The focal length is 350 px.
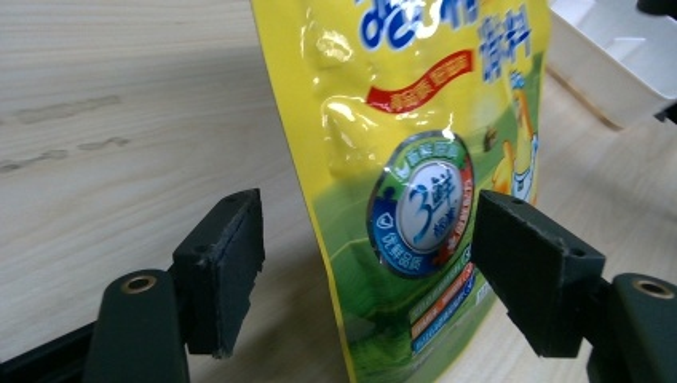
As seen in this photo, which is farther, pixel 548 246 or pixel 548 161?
pixel 548 161

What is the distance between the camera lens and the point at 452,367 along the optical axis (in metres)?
0.151

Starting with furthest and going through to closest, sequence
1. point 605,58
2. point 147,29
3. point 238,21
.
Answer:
1. point 605,58
2. point 238,21
3. point 147,29

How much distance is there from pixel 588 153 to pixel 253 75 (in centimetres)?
31.6

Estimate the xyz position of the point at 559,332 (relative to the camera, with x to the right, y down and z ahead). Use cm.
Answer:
(4.7, 3.0, 7.3)

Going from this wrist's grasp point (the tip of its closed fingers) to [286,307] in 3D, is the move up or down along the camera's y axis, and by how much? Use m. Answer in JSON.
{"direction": "down", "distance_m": 0.040}

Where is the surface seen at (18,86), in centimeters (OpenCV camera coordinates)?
(-14.2, -4.6, 15.3)

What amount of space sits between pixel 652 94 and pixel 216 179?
0.450 metres

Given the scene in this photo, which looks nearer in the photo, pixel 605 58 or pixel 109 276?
pixel 109 276

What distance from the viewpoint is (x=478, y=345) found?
0.163m

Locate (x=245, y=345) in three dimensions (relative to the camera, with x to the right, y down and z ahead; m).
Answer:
(-0.035, 0.057, 0.127)

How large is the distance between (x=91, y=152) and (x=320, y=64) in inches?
4.95

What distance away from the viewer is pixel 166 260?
0.439 feet

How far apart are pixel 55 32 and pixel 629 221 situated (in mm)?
415

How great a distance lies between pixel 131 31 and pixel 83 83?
0.052 metres

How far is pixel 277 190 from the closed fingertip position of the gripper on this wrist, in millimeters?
71

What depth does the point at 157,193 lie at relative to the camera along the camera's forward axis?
0.148 meters

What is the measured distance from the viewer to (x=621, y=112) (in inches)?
15.07

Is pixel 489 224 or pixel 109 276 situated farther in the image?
pixel 109 276

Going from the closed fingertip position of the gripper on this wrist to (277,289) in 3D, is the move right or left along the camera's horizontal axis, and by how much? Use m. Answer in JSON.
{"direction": "left", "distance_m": 0.035}

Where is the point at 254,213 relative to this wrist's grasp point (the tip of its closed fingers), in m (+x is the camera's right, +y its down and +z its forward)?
(-0.032, -0.002, -0.021)

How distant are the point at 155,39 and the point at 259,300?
0.166 metres

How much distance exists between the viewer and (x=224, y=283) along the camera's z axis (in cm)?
7.1

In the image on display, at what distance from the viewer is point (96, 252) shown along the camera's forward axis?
127 millimetres

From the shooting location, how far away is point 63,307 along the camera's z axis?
0.114m

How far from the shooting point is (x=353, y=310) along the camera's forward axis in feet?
0.349

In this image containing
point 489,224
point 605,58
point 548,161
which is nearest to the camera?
point 489,224
